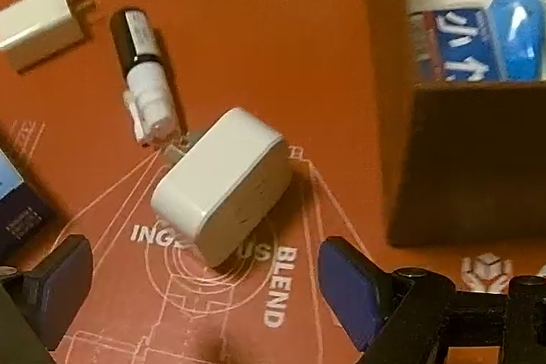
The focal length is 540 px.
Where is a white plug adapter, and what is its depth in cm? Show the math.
Position in the image: (232, 176)
Opposite edges: (181, 233), (275, 131)
Apparent size = sqrt((275 - 181)**2 + (233 - 131)**2) = 139 px
Physical size ~ 5.5 cm
Depth = focal length * physical size / apparent size = 540 * 5.5 / 139 = 21.4 cm
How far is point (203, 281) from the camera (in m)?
0.235
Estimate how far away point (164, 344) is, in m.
0.221
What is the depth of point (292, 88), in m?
0.285
